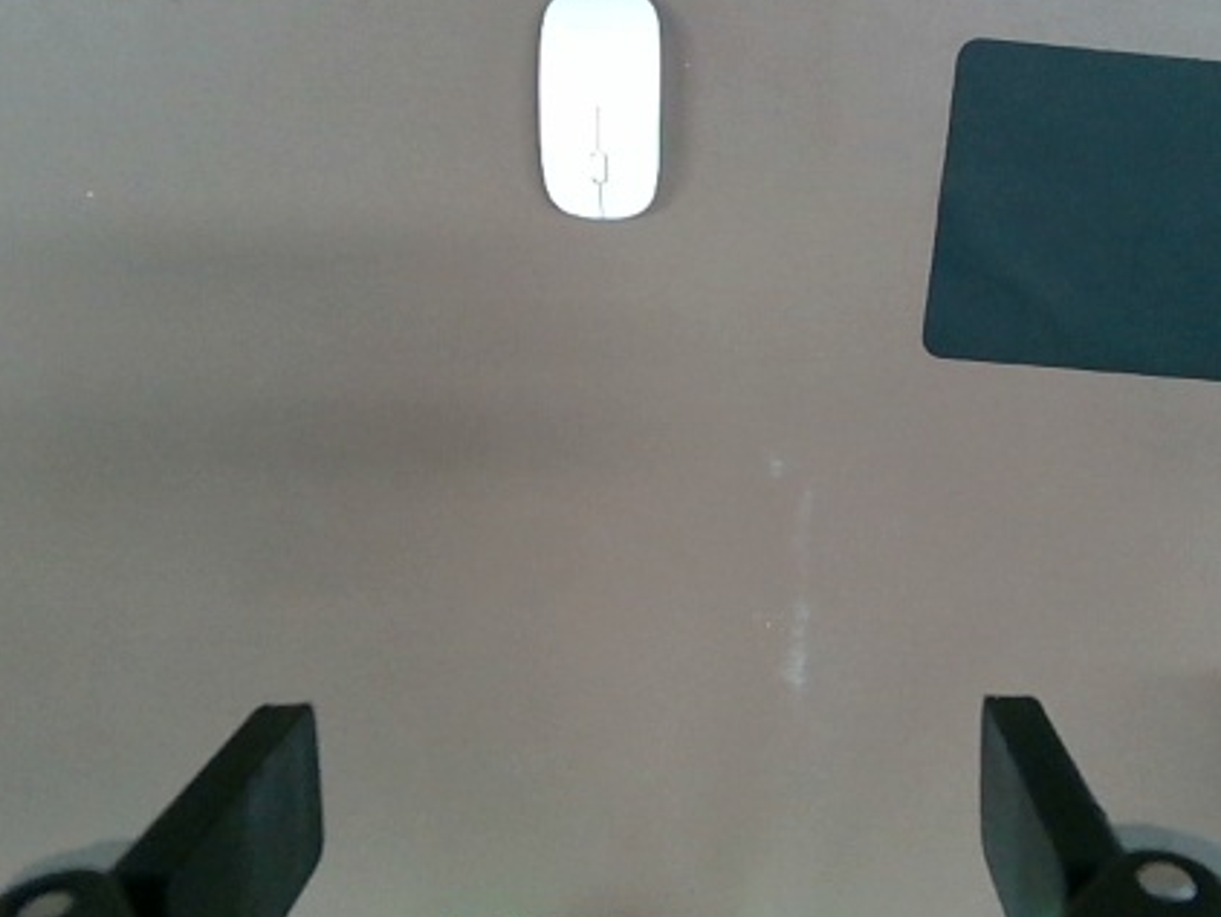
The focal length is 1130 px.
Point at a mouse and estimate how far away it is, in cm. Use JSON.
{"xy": [597, 39], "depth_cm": 53.7}
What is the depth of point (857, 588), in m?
0.618
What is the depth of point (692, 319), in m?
0.582
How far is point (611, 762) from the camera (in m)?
0.644
